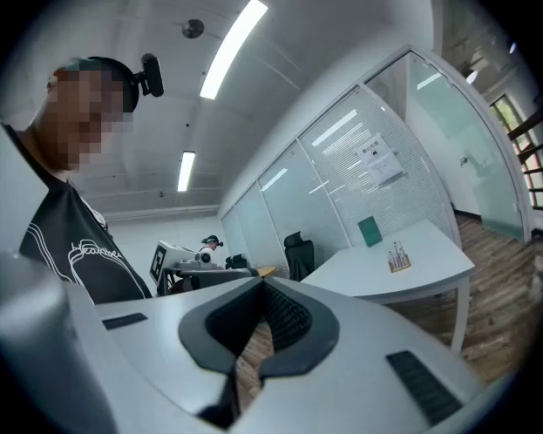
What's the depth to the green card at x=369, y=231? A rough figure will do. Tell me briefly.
Approximately 1.1 m.
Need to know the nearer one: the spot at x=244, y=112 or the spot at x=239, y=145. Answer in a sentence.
The spot at x=244, y=112 is closer.
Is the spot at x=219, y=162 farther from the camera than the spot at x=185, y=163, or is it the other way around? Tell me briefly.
Probably the spot at x=219, y=162.
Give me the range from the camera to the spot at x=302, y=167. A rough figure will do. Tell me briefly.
1.8 m or so.
